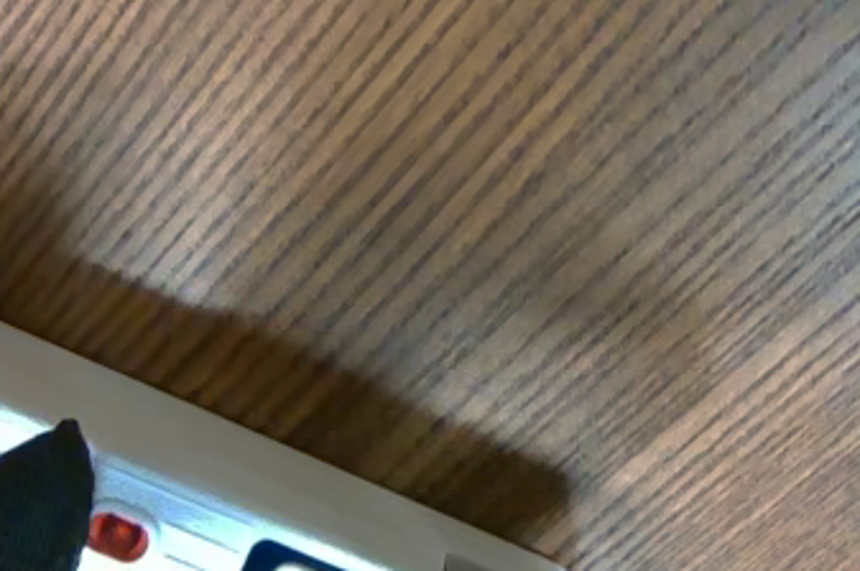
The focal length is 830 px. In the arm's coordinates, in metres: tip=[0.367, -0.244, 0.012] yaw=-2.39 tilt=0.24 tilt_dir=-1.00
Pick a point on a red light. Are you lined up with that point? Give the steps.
Red light: at (121, 541)
Going straight down, the gripper lands at: (482, 389)
Error right in the picture ≈ -0.044 m
Error up in the picture ≈ -0.011 m
Picture right, in the arm's axes = (cos(yaw), sin(yaw)) = (cos(-2.39), sin(-2.39)) = (-0.731, -0.683)
Picture up, in the arm's axes = (-sin(yaw), cos(yaw)) = (0.683, -0.731)
Move = error right × picture right + error up × picture up = -0.044 × (-0.731, -0.683) + (-0.011) × (0.683, -0.731) = (0.025, 0.038) m
New position = tip + move = (0.367, -0.244) + (0.025, 0.038) = (0.392, -0.206) m
Distance to move = √(0.025² + 0.038²) = 0.045 m
Lined up (within 0.02 m)? 0.045 ≥ 0.02, so no
